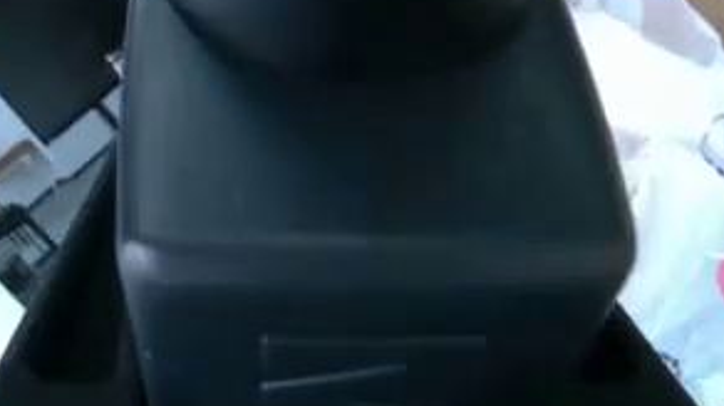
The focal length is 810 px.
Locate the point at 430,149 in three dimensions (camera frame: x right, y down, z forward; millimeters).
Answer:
(5, -4, 63)

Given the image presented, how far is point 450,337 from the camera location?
6.5cm

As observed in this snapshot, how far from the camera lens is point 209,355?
0.211 feet

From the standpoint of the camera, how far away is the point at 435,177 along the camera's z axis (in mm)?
62

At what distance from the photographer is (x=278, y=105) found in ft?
0.205

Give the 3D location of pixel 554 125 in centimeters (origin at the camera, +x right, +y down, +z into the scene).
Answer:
(1.5, -0.6, 6.6)

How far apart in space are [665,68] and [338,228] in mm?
415

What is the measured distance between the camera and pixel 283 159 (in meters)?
0.060

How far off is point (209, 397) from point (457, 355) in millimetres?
21

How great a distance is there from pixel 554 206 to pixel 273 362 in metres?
0.025

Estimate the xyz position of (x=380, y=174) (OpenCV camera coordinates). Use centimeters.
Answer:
(0.1, -0.2, 6.1)

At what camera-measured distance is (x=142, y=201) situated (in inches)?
2.28

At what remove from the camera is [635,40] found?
44.6 cm

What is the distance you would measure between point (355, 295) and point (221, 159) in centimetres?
1.4

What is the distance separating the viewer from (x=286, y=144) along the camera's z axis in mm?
61

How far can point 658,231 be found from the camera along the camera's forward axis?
38.8 centimetres

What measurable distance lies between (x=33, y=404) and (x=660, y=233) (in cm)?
35.2
